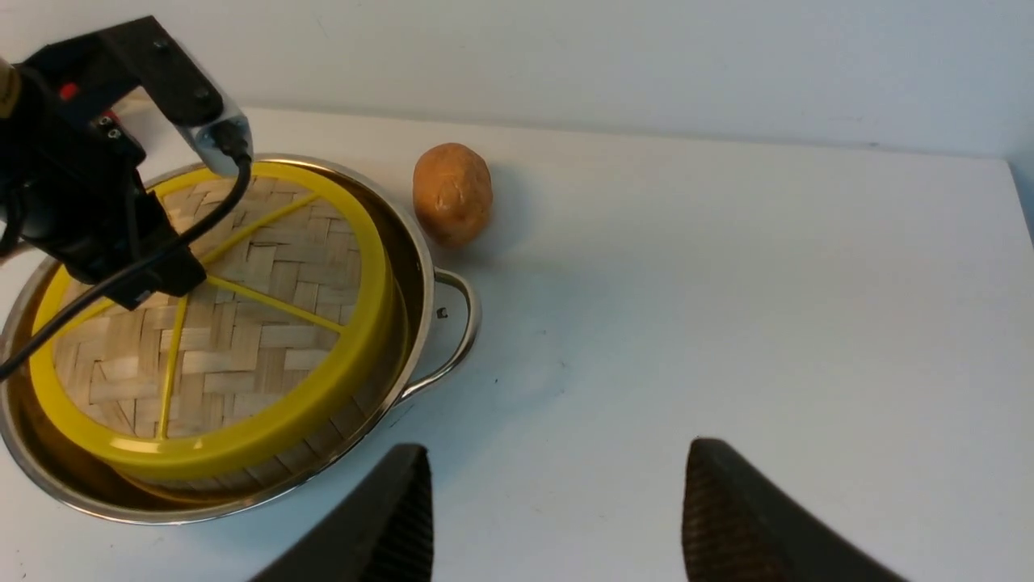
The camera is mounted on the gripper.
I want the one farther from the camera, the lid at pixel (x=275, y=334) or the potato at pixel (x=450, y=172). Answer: potato
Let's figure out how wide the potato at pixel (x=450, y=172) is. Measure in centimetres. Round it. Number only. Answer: 6
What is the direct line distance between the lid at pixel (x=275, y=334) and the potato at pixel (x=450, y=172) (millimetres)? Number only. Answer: 186
